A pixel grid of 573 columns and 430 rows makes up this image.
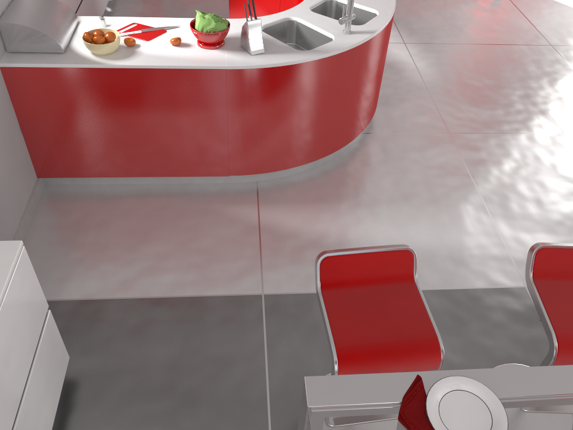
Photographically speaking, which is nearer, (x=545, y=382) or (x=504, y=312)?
(x=545, y=382)

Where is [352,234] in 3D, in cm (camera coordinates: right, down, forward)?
(40, 12, 335)

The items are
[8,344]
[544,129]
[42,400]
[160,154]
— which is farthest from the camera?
[544,129]

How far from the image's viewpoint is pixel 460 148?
4057 mm

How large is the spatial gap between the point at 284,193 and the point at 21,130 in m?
1.62

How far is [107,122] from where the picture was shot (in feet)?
10.5

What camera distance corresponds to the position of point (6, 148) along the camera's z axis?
2.99 meters

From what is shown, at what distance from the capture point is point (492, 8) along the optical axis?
5988mm

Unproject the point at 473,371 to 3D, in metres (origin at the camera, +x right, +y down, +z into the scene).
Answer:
(0.53, 0.45, 1.56)

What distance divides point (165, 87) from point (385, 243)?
62.1 inches

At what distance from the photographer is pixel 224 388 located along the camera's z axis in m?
2.57

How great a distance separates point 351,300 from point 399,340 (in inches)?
9.1

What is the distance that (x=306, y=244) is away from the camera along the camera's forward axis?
3.26m

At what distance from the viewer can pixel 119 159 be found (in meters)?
3.39

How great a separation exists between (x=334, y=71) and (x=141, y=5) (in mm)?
3191

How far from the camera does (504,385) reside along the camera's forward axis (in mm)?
1534

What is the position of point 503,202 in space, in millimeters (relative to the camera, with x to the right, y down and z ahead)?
(1449, -80, 3629)

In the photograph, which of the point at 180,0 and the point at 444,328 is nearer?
the point at 444,328

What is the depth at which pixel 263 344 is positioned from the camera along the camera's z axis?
2.75m

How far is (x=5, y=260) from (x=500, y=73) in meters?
4.44

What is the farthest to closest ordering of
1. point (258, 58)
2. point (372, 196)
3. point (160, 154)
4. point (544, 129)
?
point (544, 129), point (372, 196), point (160, 154), point (258, 58)

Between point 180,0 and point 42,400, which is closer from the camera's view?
point 42,400

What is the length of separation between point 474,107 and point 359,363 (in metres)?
3.22
